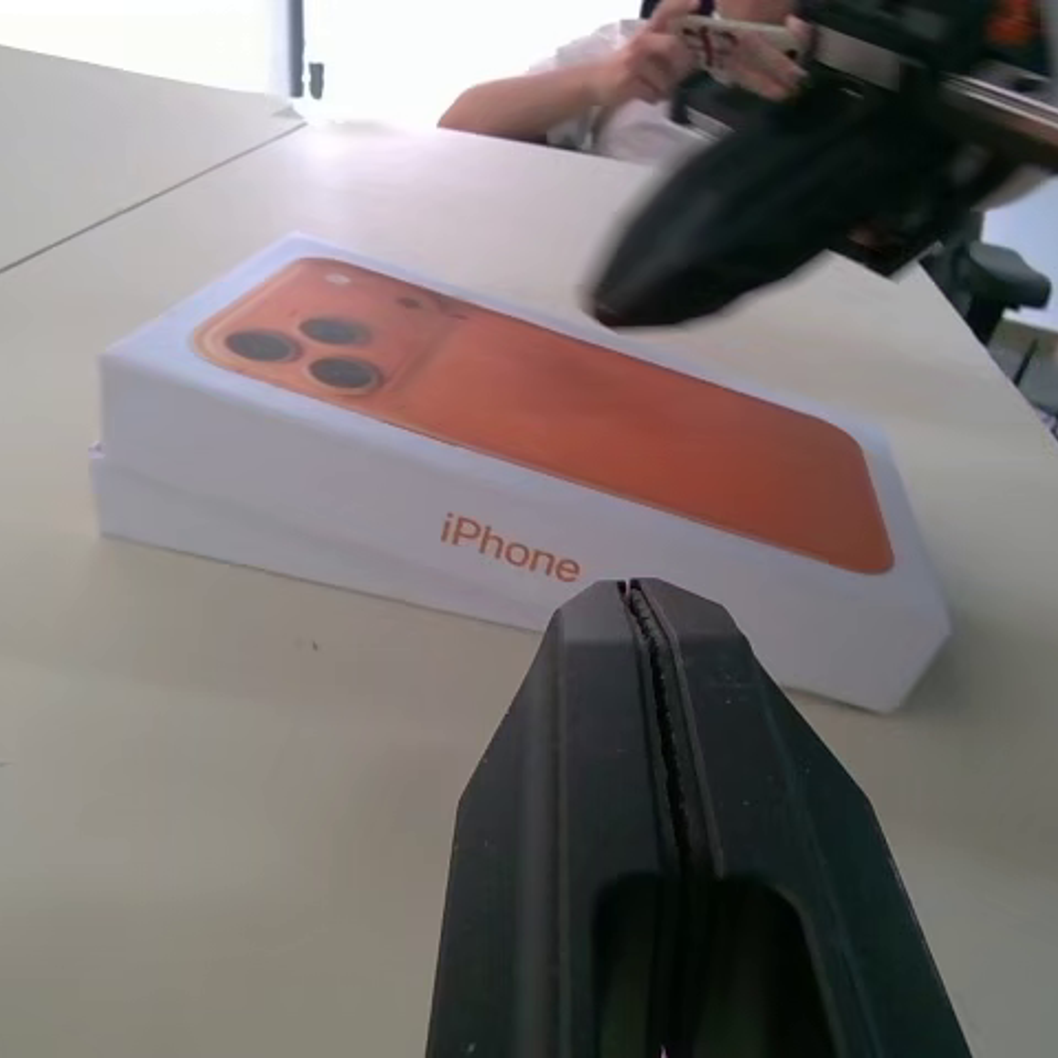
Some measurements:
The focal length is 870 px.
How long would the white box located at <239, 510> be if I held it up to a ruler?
18.1 cm

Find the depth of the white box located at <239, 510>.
18.8 cm

